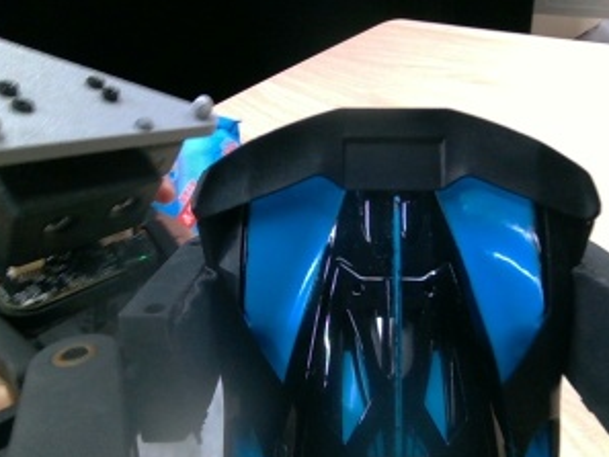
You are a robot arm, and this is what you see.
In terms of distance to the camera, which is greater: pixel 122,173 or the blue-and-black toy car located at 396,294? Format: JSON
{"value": "pixel 122,173"}
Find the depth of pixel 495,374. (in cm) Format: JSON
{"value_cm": 6.9}
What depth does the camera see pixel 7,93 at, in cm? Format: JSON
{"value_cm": 10.6}
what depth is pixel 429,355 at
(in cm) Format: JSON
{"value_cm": 7.2}
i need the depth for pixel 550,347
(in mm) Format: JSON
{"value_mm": 69}
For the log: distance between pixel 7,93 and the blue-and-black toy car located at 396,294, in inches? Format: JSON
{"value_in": 3.9}
